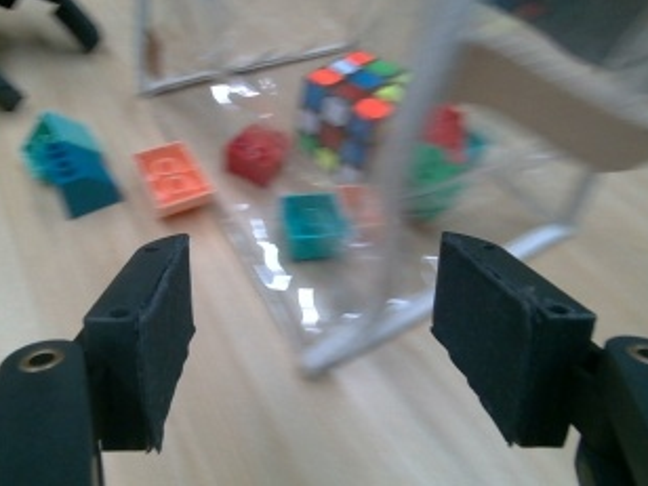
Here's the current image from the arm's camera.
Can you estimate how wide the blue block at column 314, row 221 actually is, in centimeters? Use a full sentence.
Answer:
The physical width of the blue block at column 314, row 221 comes out to 3.3 cm.
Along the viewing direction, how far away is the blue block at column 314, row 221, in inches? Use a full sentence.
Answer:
The z-distance from the camera to the blue block at column 314, row 221 is 9.9 in.
